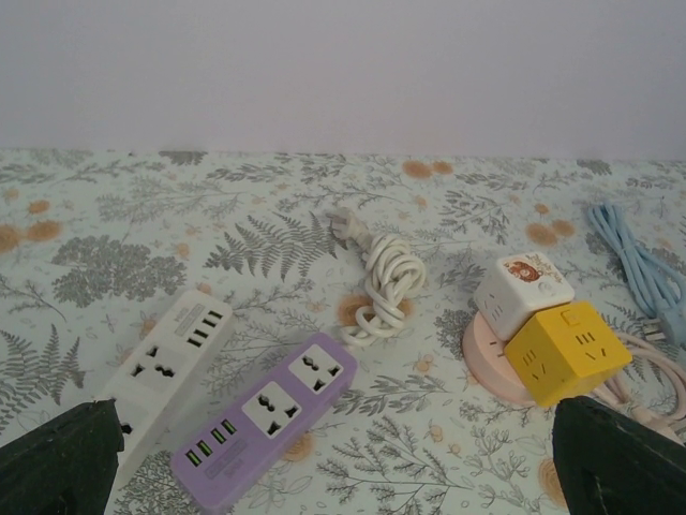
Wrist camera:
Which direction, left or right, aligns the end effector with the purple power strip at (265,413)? Looks like left.
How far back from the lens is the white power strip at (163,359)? The white power strip at (163,359) sits about 36.3 cm away.
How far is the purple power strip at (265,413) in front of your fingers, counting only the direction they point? About 19.2 cm.
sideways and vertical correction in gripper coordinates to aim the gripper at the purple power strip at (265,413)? To line the gripper up with the purple power strip at (265,413) in its own frame, it should move 4.9 cm left and 18.1 cm down.
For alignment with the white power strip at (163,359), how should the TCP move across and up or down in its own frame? To center the white power strip at (163,359) on the tool axis, the gripper moves 13.1 cm left and 15.5 cm down.
